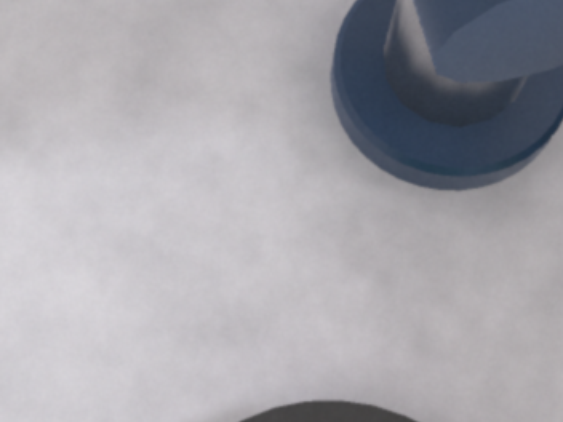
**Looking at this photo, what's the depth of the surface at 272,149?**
~752 mm

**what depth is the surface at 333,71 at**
~735 mm

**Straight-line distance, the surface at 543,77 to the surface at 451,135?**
~64 mm

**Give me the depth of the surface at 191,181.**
~744 mm

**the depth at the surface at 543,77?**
~731 mm

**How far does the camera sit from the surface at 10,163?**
~745 mm

